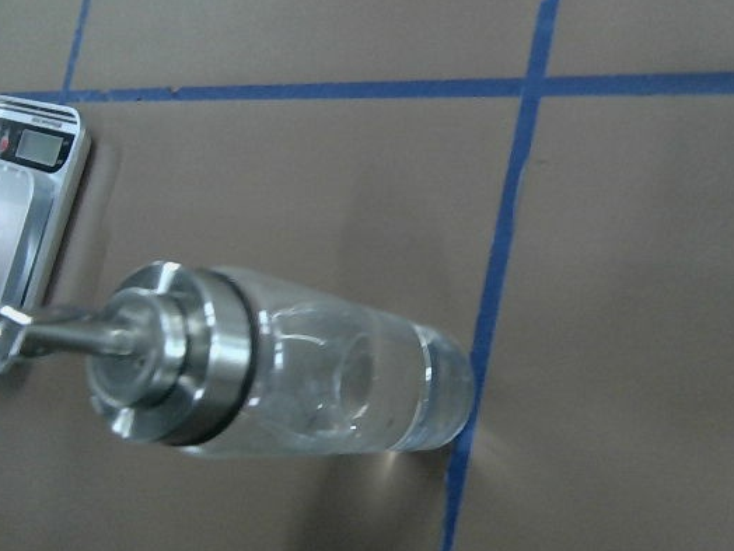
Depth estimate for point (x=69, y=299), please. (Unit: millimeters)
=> 477 mm
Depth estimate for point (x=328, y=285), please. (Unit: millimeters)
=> 360 mm
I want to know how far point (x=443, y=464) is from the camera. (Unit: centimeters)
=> 30.7 cm
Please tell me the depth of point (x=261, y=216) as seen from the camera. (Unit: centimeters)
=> 39.5 cm
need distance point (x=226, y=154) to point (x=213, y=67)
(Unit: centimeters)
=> 6.6 cm
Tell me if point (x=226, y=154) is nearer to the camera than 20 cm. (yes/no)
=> no
